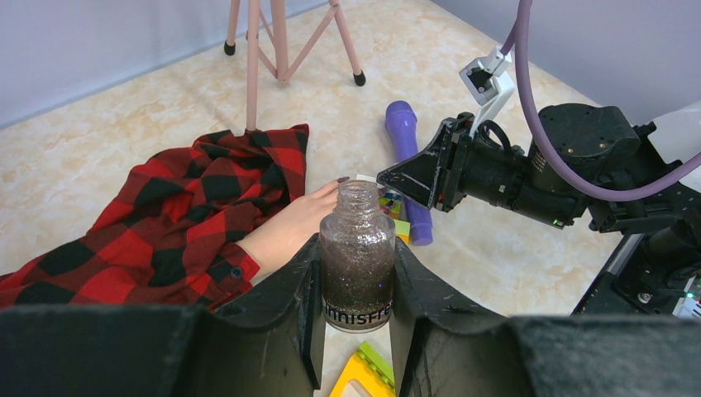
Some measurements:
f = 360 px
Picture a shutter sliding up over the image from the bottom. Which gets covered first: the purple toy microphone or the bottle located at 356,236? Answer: The bottle
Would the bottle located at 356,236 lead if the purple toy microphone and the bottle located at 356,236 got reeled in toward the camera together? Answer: Yes
